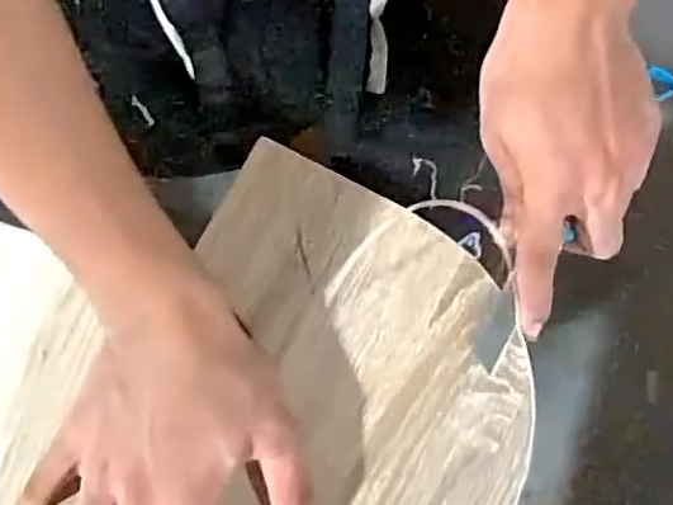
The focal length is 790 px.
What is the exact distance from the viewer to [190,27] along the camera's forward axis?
513 millimetres

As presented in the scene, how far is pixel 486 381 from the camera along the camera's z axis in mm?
435

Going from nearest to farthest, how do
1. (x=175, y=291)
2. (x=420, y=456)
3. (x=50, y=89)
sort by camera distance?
(x=50, y=89)
(x=175, y=291)
(x=420, y=456)

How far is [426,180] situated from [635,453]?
1.070 meters

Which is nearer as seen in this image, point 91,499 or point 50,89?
point 50,89

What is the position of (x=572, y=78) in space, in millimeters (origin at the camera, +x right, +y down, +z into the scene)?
(122, -90, 406)

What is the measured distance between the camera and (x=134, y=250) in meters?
0.370

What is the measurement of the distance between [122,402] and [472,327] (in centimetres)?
19.1

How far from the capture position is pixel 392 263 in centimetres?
45.3

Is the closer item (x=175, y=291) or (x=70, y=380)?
(x=175, y=291)

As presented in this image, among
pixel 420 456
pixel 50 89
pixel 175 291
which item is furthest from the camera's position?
pixel 420 456

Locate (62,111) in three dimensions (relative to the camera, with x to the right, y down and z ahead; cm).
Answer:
(-12.0, -6.2, 35.1)

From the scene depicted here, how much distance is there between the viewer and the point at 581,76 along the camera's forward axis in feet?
1.333

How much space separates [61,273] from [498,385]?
26.5 centimetres

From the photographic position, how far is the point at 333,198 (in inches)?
18.14

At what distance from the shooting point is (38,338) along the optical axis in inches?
18.54

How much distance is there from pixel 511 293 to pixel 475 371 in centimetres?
4.8

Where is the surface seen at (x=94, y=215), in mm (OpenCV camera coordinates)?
(-109, -17, 359)

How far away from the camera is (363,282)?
449 millimetres

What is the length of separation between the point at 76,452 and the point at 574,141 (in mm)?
305

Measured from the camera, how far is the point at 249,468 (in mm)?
422

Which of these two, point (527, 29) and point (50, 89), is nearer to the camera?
point (50, 89)

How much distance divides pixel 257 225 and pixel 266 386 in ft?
0.321
